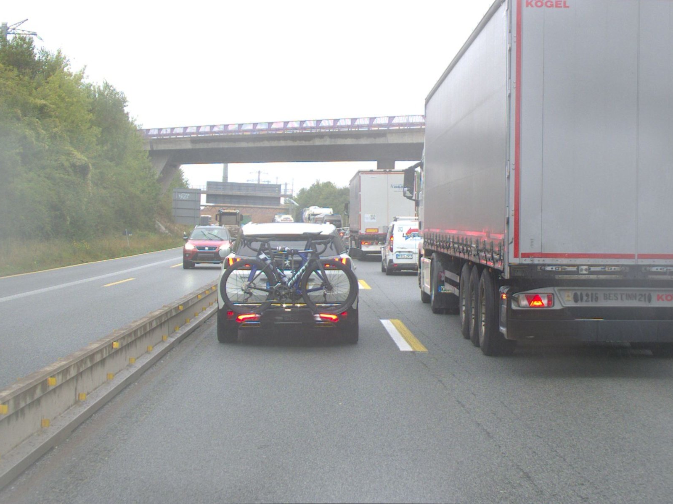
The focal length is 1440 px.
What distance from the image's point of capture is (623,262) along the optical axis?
45.7ft

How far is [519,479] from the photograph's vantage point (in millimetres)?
8784

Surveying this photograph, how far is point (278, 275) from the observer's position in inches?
675

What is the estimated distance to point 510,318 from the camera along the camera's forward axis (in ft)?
46.3

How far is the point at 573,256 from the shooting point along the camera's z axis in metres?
14.0

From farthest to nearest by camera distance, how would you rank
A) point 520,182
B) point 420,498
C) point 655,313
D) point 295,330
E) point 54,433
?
point 295,330 → point 655,313 → point 520,182 → point 54,433 → point 420,498

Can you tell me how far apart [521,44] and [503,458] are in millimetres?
5528

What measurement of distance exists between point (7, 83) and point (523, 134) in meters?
60.2

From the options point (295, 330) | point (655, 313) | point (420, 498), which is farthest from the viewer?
point (295, 330)

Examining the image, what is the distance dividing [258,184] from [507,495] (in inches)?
369

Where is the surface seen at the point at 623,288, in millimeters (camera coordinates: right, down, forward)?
(3481, 445, 17475)

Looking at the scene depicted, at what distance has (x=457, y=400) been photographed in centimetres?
1271

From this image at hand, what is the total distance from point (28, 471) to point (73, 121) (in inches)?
2808

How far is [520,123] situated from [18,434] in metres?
7.10

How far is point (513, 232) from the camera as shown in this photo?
1412cm

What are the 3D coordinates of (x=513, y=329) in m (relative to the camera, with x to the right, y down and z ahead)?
(1.73, 0.75, 14.08)

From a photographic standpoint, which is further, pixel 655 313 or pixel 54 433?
pixel 655 313

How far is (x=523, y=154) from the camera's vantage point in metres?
14.0

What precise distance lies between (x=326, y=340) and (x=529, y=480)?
351 inches

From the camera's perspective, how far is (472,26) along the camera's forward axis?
14147 mm

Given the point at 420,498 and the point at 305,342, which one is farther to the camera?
the point at 305,342

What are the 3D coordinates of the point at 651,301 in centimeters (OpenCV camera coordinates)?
(308, 48, 1413)

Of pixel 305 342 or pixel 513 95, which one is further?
pixel 305 342
